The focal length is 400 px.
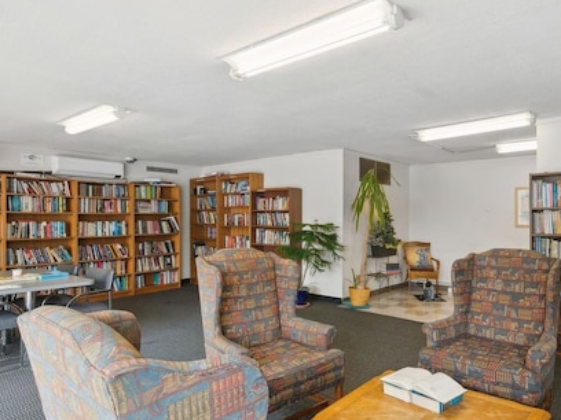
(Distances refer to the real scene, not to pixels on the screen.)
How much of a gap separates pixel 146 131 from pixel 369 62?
3.21 m

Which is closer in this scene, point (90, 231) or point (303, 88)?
point (303, 88)

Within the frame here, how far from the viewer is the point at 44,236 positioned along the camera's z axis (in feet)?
20.8

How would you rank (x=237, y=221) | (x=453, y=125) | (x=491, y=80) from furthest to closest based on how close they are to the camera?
(x=237, y=221)
(x=453, y=125)
(x=491, y=80)

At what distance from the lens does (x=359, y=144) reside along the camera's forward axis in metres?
5.77

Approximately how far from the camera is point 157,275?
7.66 meters

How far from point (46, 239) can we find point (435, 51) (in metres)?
6.23

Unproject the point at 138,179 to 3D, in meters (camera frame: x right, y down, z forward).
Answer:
(-2.57, -0.56, 7.60)

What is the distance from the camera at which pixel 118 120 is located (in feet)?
14.5

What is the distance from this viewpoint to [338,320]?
17.0 feet

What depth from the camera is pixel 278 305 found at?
121 inches

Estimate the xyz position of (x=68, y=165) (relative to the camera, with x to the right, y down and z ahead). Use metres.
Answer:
(-3.20, -0.68, 6.39)

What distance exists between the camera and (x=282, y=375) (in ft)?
7.70

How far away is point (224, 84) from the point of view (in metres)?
3.21

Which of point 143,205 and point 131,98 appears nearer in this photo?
point 131,98

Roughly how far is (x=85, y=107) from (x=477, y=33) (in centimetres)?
349

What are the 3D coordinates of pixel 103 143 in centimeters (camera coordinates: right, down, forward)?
(-251, -95, 598)

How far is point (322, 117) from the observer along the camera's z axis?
4218mm

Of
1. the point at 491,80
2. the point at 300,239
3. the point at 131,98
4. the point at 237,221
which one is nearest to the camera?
the point at 491,80

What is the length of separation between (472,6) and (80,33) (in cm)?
214

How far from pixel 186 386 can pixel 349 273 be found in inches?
216

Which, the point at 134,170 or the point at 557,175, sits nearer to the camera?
the point at 557,175

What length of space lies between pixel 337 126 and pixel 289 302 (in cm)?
240
